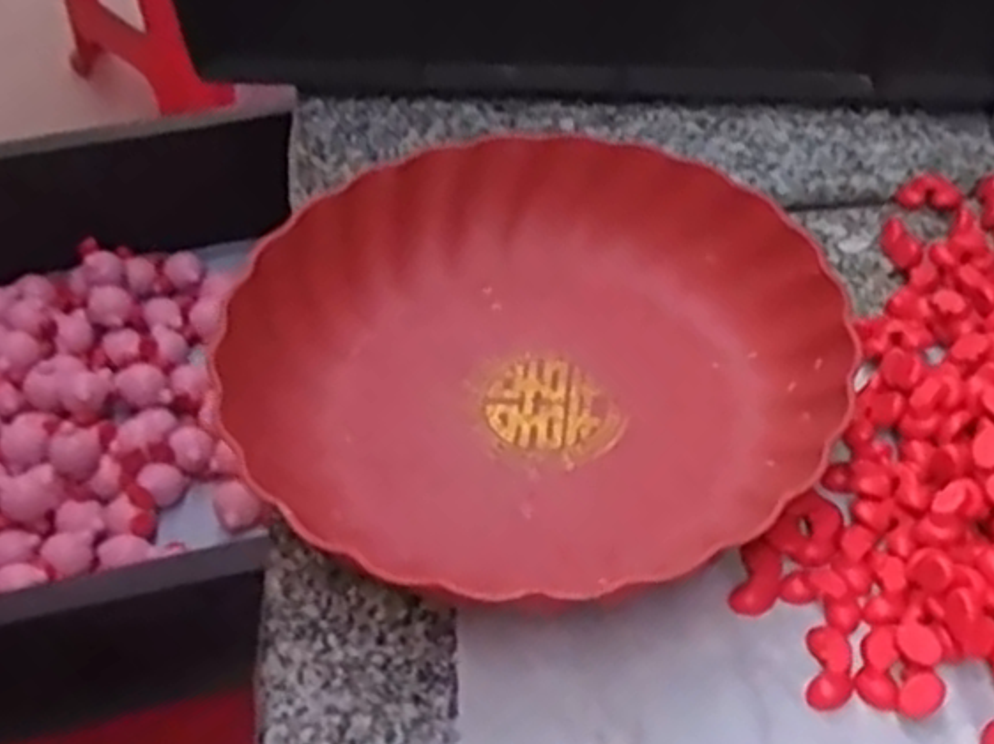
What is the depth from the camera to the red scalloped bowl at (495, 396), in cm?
47.4
